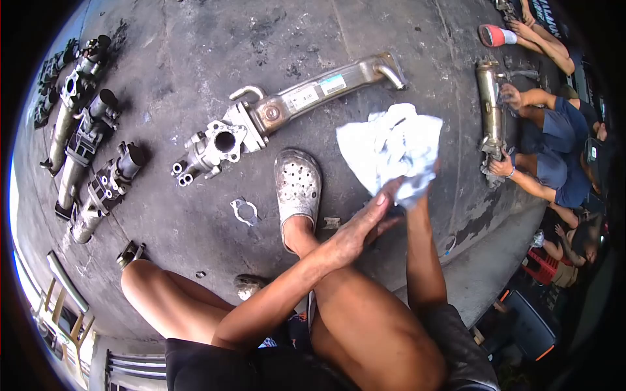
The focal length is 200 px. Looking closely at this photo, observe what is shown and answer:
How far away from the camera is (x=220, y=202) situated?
1.630 feet

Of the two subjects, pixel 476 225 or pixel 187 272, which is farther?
pixel 476 225

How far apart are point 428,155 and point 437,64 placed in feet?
1.553

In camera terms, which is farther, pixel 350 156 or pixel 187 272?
pixel 187 272

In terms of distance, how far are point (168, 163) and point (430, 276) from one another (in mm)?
658

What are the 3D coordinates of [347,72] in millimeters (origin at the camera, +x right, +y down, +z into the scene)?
(63, -260, 342)

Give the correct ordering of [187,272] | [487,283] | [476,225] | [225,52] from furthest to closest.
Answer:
[476,225] → [487,283] → [187,272] → [225,52]

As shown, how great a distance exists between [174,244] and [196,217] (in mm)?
150

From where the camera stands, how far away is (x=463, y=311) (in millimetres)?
623

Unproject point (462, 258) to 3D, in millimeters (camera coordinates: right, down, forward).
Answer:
(841, 335, 890)

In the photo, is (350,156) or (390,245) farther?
(390,245)

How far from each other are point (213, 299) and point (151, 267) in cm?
16.9

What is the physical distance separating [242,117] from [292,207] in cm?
23.2

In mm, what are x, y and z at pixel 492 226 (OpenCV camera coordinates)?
(1162, 171, 932)

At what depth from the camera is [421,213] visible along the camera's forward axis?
30.6cm

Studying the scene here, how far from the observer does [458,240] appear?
0.867 meters

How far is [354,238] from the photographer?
0.228m

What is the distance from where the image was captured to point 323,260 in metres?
0.260

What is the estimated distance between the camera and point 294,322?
43.9 centimetres

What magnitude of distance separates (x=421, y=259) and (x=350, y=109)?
38.4cm

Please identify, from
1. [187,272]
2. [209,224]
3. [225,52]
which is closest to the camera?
[225,52]

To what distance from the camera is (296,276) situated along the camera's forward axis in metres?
0.269

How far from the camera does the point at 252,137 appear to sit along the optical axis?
0.335 m
